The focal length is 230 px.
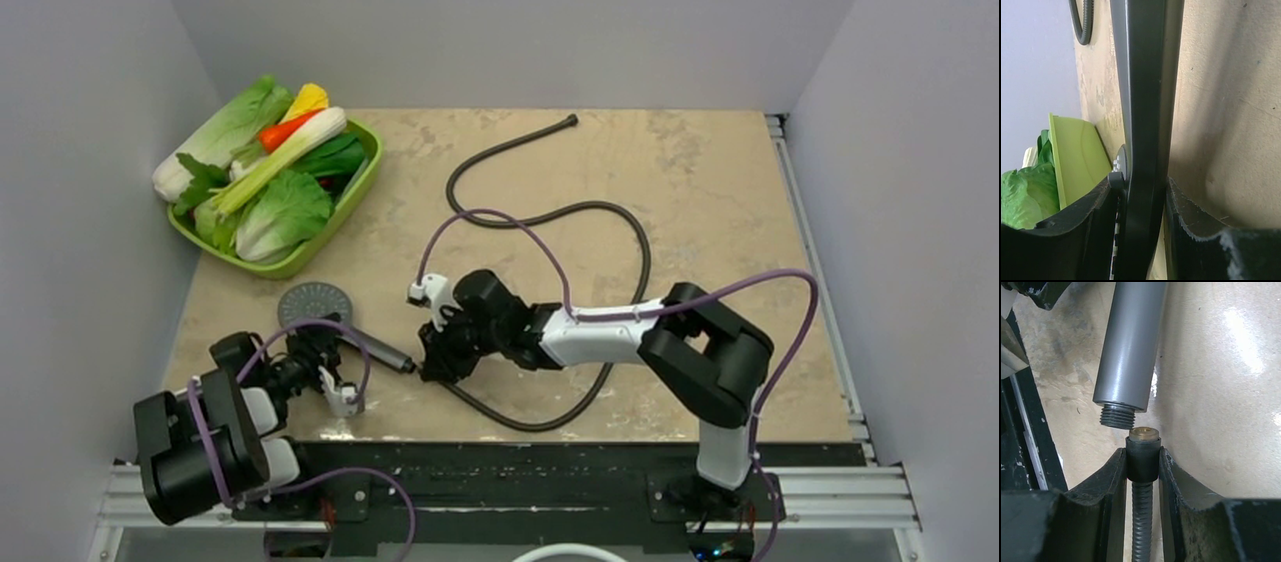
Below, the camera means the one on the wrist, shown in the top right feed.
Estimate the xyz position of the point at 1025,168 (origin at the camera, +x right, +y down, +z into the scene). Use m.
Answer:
(-0.145, 0.036, 0.293)

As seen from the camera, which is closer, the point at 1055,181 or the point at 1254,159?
the point at 1254,159

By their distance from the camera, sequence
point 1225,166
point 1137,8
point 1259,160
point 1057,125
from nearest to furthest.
point 1137,8, point 1259,160, point 1225,166, point 1057,125

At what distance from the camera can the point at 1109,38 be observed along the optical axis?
0.287 m

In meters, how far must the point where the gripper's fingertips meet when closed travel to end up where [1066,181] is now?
0.166

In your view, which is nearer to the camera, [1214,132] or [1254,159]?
[1254,159]

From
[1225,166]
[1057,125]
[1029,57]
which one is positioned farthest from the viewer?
[1029,57]

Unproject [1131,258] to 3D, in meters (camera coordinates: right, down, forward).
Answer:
(-0.005, 0.061, 0.116)

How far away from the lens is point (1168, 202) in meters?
0.097

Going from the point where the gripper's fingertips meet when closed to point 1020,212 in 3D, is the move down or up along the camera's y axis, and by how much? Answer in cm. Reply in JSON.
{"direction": "down", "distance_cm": 5.0}

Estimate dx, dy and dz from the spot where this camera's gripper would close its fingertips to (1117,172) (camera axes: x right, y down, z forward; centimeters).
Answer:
(-1.4, -0.8, -2.3)

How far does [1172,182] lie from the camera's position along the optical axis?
0.399 ft

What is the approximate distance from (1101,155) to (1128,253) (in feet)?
0.838

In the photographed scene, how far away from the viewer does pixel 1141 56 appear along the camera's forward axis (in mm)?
74

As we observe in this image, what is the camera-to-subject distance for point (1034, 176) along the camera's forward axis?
0.273m

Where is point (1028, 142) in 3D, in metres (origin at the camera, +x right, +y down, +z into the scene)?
(-0.287, 0.007, 0.596)

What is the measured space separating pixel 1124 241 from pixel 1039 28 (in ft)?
2.020

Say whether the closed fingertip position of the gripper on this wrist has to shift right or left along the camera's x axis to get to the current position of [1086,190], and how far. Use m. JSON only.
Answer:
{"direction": "left", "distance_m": 0.068}

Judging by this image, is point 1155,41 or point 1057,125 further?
point 1057,125

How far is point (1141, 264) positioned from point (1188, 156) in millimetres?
69

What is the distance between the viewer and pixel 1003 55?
1.824 ft

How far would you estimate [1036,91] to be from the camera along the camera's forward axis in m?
0.588

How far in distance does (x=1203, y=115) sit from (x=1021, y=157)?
1.902 ft

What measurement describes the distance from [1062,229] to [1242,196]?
82 millimetres

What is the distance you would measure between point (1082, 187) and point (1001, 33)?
47.8cm

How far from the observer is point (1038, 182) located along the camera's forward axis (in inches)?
10.53

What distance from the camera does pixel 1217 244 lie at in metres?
0.032
